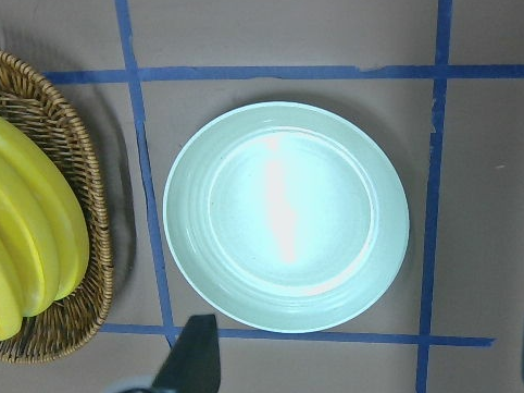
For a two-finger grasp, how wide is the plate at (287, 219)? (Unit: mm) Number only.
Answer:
196
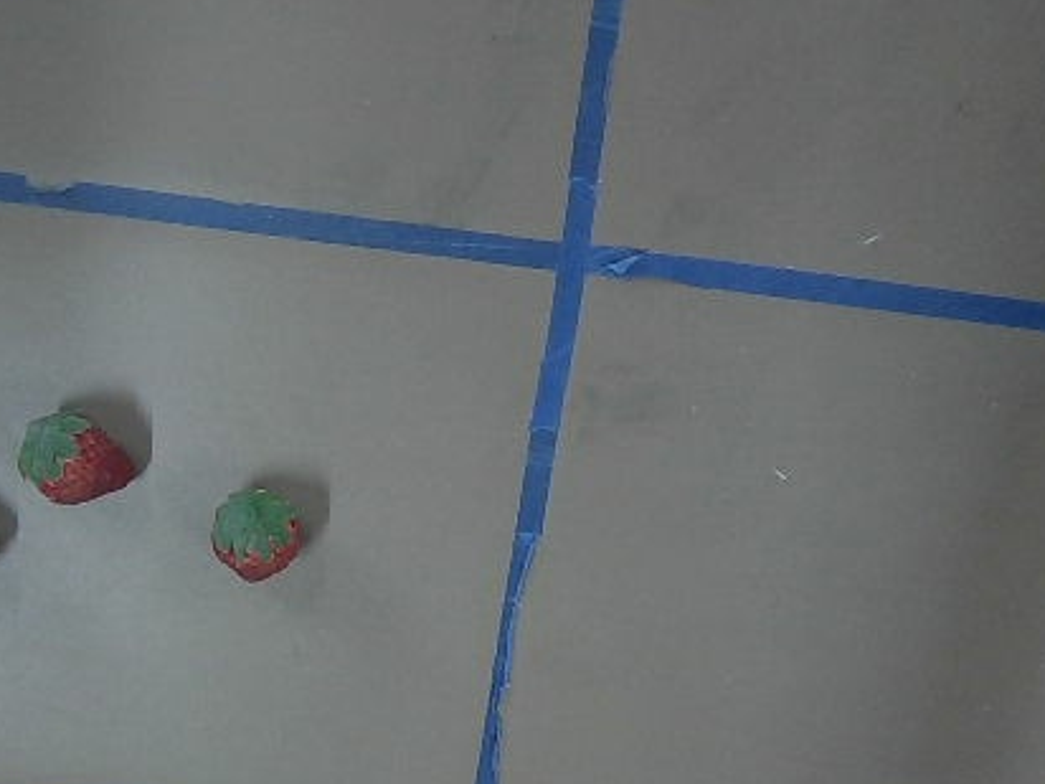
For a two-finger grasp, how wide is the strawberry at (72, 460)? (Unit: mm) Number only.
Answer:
34
